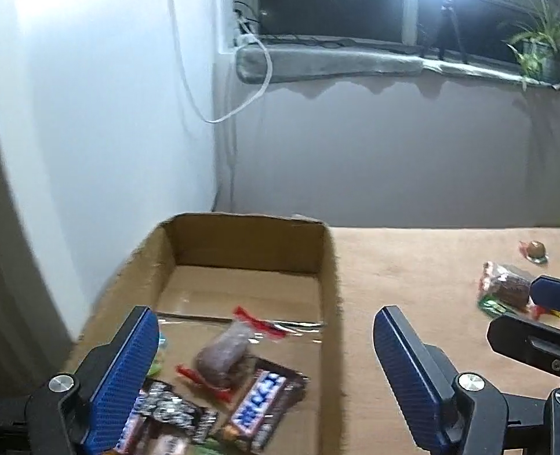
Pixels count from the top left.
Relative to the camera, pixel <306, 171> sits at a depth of 84.1 cm.
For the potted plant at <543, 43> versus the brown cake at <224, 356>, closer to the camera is the brown cake.
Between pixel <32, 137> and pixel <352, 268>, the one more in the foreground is pixel <32, 137>.
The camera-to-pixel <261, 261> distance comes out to 36.5 cm.
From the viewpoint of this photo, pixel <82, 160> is 23.1 cm away.
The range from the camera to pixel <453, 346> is 28.1 cm.
